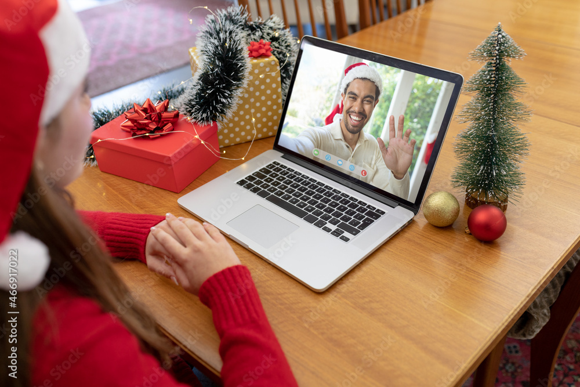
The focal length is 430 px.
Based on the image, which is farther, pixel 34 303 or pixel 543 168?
pixel 543 168

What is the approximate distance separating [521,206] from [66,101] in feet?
2.49

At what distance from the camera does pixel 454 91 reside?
72 cm

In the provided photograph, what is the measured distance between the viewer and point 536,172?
87 cm

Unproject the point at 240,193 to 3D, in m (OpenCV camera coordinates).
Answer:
(-0.10, 0.00, 0.83)

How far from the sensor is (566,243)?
2.32 ft

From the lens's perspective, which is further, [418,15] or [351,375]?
[418,15]

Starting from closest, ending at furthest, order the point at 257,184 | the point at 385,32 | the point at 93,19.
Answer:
the point at 257,184 < the point at 385,32 < the point at 93,19

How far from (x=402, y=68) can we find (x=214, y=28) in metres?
0.42

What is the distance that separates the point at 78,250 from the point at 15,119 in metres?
0.18

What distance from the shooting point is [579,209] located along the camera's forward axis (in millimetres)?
775

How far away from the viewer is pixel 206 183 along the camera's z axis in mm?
883

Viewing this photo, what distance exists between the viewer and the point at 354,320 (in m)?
0.60

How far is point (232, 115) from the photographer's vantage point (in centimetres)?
96

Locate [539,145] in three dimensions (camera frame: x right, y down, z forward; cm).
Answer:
(55, -11, 94)

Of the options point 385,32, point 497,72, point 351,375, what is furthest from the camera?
point 385,32

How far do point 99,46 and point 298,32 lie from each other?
2513mm

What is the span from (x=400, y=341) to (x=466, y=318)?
105mm

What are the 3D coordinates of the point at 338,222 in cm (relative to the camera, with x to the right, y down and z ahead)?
(9, 5, 75)

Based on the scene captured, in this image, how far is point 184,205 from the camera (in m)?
0.81

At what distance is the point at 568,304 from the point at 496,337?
558mm

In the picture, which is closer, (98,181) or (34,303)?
(34,303)

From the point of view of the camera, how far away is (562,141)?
0.95 meters
